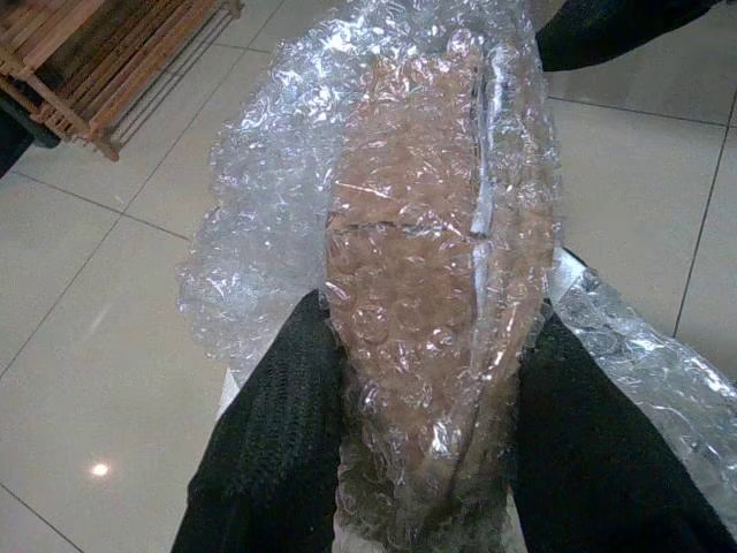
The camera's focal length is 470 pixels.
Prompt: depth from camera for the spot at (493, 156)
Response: Estimated at 8.3 cm.

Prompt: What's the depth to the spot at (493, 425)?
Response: About 7.3 cm from the camera.

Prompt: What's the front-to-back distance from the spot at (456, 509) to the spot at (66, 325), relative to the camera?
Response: Estimated 79.4 cm.

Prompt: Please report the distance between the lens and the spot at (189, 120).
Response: Around 103.5 cm.

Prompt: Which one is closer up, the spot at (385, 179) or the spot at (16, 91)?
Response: The spot at (385, 179) is the nearer one.

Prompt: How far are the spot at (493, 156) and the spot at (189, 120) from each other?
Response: Best guess: 109.3 cm.

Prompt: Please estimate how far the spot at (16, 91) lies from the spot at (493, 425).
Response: They're about 127.8 cm apart.

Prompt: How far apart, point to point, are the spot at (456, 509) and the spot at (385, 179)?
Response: Straight line: 5.7 cm.

